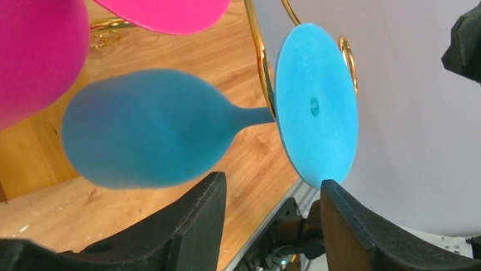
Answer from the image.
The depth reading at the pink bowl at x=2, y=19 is 12.9 centimetres.
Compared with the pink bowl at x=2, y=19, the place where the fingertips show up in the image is lower.
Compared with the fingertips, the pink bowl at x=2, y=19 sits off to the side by 9.9 centimetres left.
